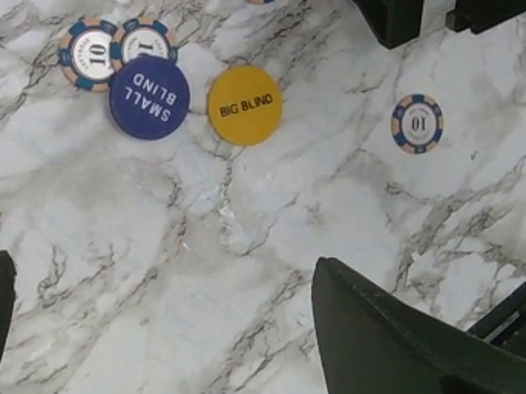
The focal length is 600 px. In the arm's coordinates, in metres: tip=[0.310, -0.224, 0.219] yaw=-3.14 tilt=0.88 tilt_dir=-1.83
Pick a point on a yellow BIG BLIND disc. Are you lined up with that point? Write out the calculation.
Yellow BIG BLIND disc: at (247, 97)
Where the gripper would land if lowered vertically: (70, 220)
Gap right in the picture ≈ 0.105 m
Gap up in the picture ≈ 0.072 m
Picture right, in the arm's axes = (cos(yaw), sin(yaw)) = (cos(-3.14), sin(-3.14)) = (-1.000, -0.002)
Picture up, in the arm's axes = (-sin(yaw), cos(yaw)) = (0.002, -1.000)
Move = gap right · picture right + gap up · picture up = 0.105 · (-1.000, -0.002) + 0.072 · (0.002, -1.000) = (-0.105, -0.072) m
Goal = tip + move = (0.310, -0.224) + (-0.105, -0.072) = (0.205, -0.296) m
Distance to move = √((-0.105)² + (-0.072)²) = 0.127 m
Lined up (within 0.02 m)? 0.127 ≥ 0.02, so no
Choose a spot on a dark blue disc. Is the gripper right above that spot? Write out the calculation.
Dark blue disc: at (147, 91)
Where the gripper would land if lowered vertically: (70, 220)
Gap right in the picture ≈ 0.043 m
Gap up in the picture ≈ 0.073 m
Picture right, in the arm's axes = (cos(yaw), sin(yaw)) = (cos(-3.14), sin(-3.14)) = (-1.000, -0.002)
Picture up, in the arm's axes = (-sin(yaw), cos(yaw)) = (0.002, -1.000)
Move = gap right · picture right + gap up · picture up = 0.043 · (-1.000, -0.002) + 0.073 · (0.002, -1.000) = (-0.043, -0.073) m
Goal = tip + move = (0.310, -0.224) + (-0.043, -0.073) = (0.267, -0.297) m
Distance to move = √((-0.043)² + (-0.073)²) = 0.085 m
Lined up (within 0.02 m)? 0.085 ≥ 0.02, so no
